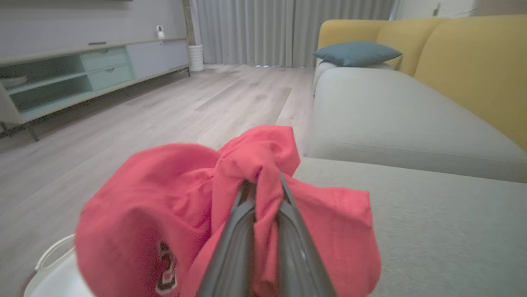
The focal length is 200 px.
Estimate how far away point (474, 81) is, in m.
0.764
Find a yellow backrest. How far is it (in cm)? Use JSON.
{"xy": [472, 61], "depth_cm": 79.0}
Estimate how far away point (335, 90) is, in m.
0.905
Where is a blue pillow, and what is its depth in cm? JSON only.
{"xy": [359, 54], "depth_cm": 141.1}
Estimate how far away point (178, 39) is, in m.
2.483
